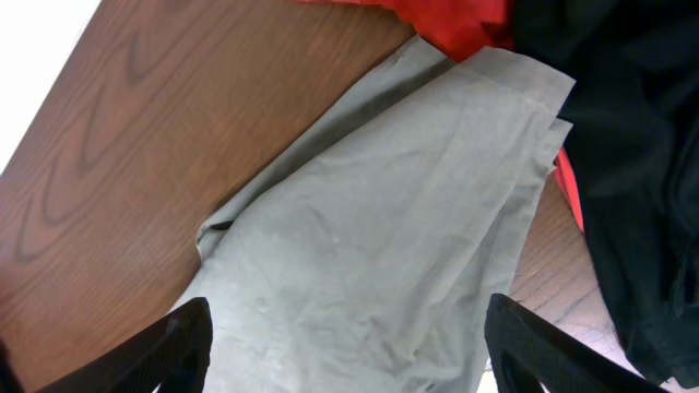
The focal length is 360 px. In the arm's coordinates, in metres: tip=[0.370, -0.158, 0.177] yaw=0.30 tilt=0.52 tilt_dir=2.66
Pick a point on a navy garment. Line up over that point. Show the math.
Navy garment: at (623, 44)
Going straight down, the gripper lands at: (436, 228)
Gap right in the image ≈ 0.095 m
Gap up in the image ≈ 0.106 m
Image right, in the arm's axes = (cos(yaw), sin(yaw)) = (cos(0.30), sin(0.30)) = (0.955, 0.296)
Image up, in the arm's axes = (-sin(yaw), cos(yaw)) = (-0.296, 0.955)
Move = gap right × image right + gap up × image up = 0.095 × (0.955, 0.296) + 0.106 × (-0.296, 0.955) = (0.059, 0.129) m
Target = tip + move = (0.370, -0.158) + (0.059, 0.129) = (0.429, -0.029) m
Length of the move = √(0.059² + 0.129²) = 0.142 m
Lined up already (within 0.02 m)? 0.142 ≥ 0.02, so no
